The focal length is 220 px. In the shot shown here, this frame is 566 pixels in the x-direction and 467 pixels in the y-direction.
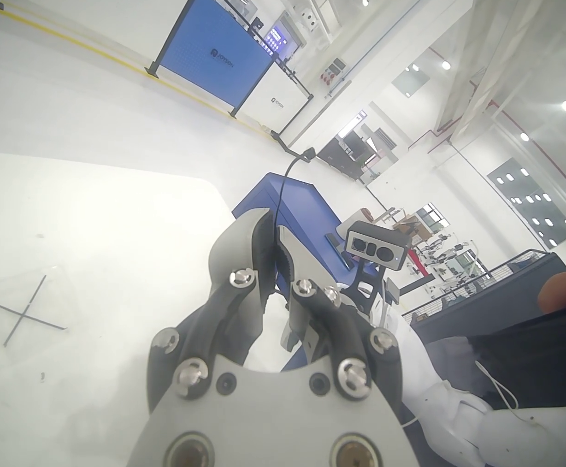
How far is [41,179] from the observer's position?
35.5cm

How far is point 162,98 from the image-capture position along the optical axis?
2.29 meters

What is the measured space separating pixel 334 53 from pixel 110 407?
5.08m

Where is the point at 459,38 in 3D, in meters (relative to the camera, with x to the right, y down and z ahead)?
(3.696, -4.059, 4.192)

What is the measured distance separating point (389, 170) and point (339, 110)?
10.220 feet

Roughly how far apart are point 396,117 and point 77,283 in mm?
7210

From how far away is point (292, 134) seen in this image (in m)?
4.41

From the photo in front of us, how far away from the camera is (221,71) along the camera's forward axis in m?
2.86

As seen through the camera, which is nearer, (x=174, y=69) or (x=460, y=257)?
(x=174, y=69)

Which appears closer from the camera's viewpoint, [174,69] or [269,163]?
[174,69]

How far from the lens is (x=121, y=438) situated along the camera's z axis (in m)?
0.25

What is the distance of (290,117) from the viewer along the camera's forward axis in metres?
4.33

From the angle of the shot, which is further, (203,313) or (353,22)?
(353,22)

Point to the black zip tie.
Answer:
[281, 190]

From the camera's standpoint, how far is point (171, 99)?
2417 mm

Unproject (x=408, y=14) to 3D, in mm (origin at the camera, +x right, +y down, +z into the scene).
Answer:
(2032, -3539, 3269)

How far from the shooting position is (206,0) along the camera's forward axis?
211.9 centimetres

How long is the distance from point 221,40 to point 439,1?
356.2cm
